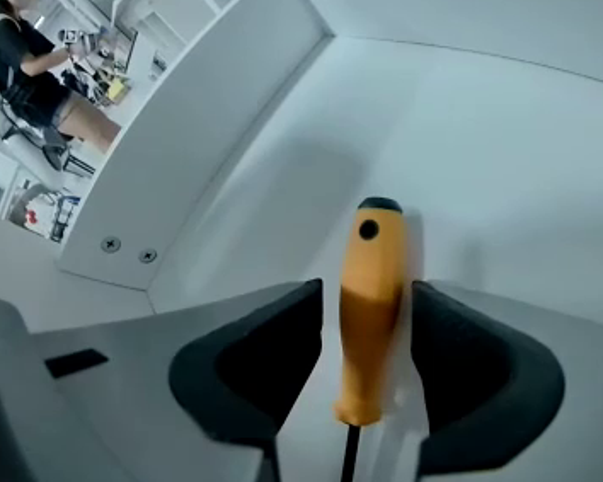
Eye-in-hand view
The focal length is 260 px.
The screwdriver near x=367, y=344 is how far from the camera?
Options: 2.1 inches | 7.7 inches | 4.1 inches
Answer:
4.1 inches
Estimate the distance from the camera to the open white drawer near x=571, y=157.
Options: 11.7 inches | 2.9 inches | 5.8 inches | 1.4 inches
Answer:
2.9 inches
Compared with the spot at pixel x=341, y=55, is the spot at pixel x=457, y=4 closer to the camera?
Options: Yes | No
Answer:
Yes
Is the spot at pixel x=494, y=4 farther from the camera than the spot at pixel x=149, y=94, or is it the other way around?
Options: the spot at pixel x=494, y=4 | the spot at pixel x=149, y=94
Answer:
the spot at pixel x=149, y=94
